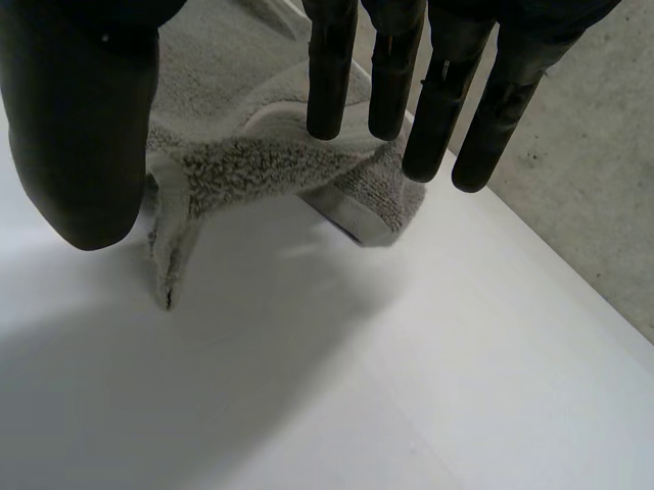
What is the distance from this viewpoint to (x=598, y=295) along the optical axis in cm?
57.1

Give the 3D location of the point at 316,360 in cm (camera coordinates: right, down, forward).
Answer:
(-0.4, 6.5, 21.9)

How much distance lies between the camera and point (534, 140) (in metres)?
0.59

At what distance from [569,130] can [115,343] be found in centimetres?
62.6

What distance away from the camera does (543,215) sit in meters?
0.61

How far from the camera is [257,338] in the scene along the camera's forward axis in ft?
0.69

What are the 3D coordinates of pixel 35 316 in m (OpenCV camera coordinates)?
(-0.123, 0.032, 0.170)

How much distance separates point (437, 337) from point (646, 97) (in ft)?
1.61

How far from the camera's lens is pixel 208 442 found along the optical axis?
168 millimetres

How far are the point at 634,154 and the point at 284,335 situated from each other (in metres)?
0.56

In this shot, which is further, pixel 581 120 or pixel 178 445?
pixel 581 120

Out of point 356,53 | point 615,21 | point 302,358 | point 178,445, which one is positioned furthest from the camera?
point 356,53

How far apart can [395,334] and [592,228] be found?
1.548 ft

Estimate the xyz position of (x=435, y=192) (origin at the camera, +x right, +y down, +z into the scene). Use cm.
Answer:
(13.1, -5.7, 46.8)

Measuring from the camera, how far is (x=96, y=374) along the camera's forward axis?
0.17 metres

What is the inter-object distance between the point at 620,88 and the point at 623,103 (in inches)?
0.81

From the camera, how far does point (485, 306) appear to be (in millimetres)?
327

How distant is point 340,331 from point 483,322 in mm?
134

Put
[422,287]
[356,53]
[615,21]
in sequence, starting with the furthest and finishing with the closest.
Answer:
1. [356,53]
2. [615,21]
3. [422,287]

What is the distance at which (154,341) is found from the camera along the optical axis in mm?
186

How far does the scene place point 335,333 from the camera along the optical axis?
238mm

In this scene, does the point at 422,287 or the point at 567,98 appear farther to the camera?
the point at 567,98

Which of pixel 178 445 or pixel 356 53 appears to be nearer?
pixel 178 445
